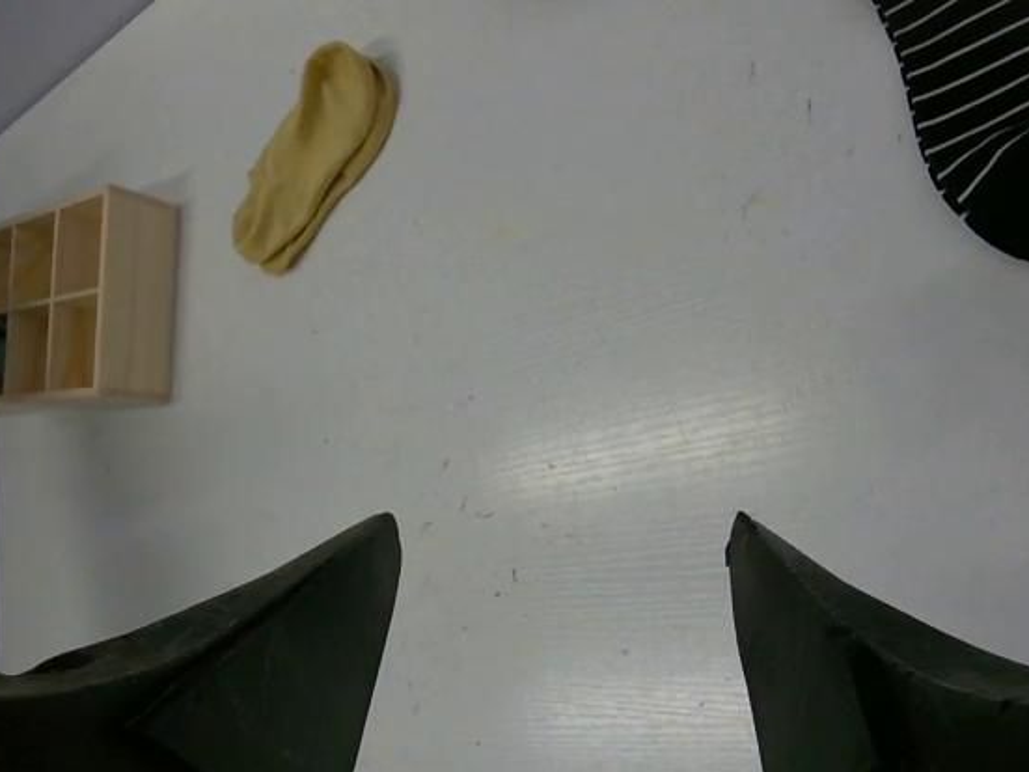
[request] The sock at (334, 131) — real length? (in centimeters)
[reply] 15.3 cm
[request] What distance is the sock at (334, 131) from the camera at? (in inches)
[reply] 18.6 in
